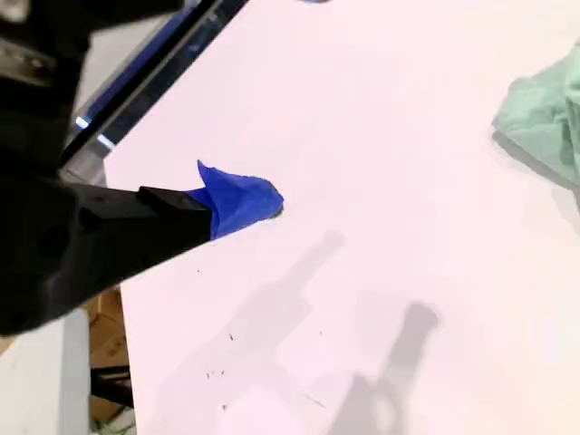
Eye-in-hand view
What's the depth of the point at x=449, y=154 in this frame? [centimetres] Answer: Roughly 20.4 centimetres
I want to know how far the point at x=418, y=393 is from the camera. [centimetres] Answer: Roughly 13.9 centimetres
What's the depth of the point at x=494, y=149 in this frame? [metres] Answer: Roughly 0.186 metres
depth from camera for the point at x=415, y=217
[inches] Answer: Roughly 7.6 inches
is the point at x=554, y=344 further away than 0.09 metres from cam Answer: Yep
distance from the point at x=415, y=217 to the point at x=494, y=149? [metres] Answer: Roughly 0.054 metres
